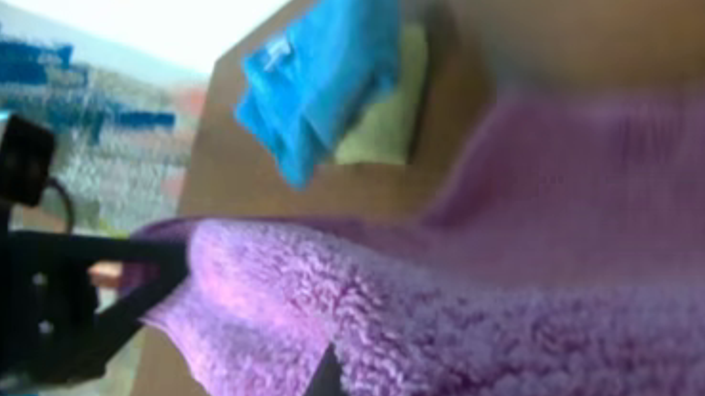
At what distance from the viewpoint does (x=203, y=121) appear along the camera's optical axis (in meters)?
1.00

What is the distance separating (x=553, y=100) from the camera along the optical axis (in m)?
0.34

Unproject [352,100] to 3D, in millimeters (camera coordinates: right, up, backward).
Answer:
(0, 72, -452)

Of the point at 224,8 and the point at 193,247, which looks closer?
the point at 193,247

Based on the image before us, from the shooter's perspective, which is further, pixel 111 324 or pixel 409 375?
pixel 111 324

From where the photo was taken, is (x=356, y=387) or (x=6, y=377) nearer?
(x=356, y=387)

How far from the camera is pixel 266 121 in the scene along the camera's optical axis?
1.725ft

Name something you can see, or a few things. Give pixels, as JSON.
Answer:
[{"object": "cloth", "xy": [625, 297]}]

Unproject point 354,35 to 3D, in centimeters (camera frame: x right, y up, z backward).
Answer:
(0.2, 11.8, -44.1)

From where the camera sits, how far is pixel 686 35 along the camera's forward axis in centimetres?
28.0

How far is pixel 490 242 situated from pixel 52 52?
1.07 metres

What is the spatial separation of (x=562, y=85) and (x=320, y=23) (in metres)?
0.22

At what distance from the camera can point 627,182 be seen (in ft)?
0.95

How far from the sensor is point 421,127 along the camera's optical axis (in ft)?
1.49

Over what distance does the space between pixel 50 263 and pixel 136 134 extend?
3.241 ft

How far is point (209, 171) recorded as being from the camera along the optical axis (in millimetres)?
889

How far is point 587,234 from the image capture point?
0.29m

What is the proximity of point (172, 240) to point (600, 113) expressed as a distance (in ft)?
0.72
